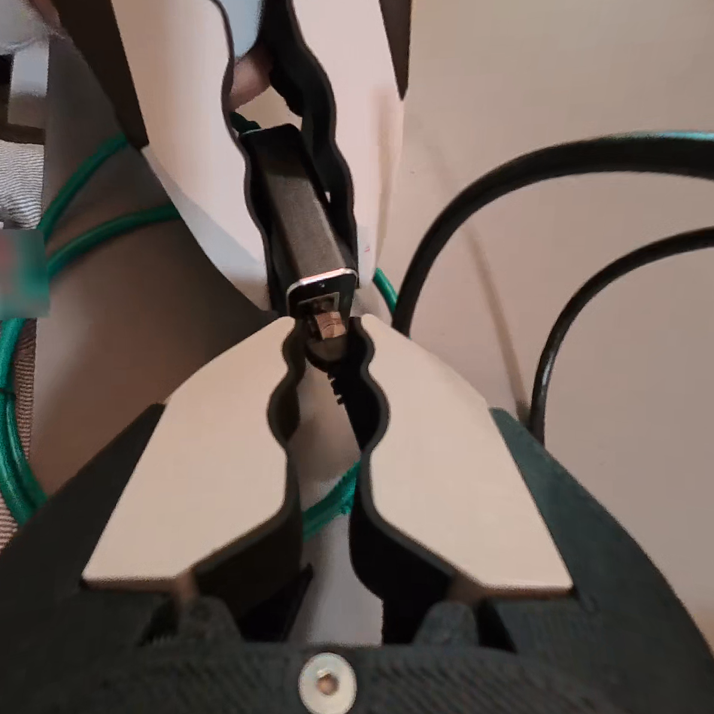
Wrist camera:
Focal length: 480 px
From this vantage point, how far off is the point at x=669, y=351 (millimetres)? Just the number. 240
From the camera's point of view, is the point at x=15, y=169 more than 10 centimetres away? yes
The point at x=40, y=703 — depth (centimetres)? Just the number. 4.7
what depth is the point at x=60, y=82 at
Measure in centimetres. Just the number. 24.0
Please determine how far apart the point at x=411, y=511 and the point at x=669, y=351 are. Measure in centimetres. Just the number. 21.8
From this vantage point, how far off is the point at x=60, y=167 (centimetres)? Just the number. 22.3
